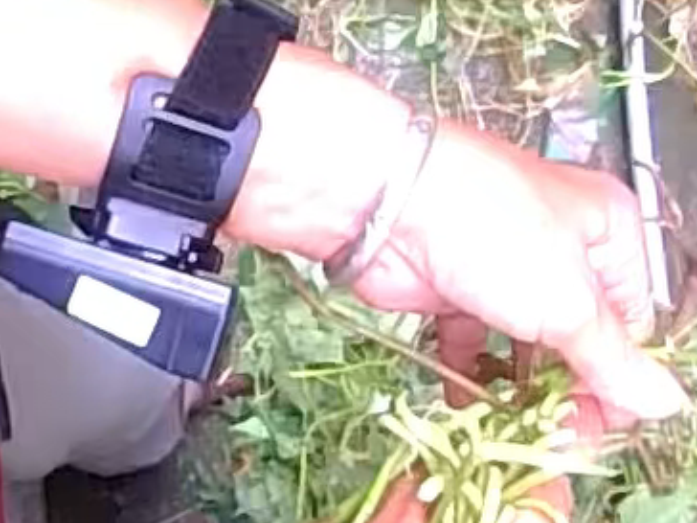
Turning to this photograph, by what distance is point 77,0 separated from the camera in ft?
0.981

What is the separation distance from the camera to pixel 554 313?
0.335 m

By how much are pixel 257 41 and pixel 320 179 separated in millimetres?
42

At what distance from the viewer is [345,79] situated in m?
0.324

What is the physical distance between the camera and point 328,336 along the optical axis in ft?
3.814

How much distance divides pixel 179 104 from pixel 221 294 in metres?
0.057

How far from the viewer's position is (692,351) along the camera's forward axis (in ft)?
3.925

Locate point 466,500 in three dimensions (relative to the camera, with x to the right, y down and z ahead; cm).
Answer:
(3.5, 7.1, 34.8)

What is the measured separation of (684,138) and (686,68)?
3.08 inches

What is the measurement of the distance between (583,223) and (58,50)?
159mm

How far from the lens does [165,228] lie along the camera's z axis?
333 millimetres

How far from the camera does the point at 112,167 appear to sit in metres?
0.318

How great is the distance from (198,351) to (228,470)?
2.932 ft

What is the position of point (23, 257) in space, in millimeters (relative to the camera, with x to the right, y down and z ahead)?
(-91, -1, 332)

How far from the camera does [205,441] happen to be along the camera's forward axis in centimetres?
121.2

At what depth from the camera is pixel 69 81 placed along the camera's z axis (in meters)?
0.300

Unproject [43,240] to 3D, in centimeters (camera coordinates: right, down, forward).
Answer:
(-8.6, -0.6, 33.3)
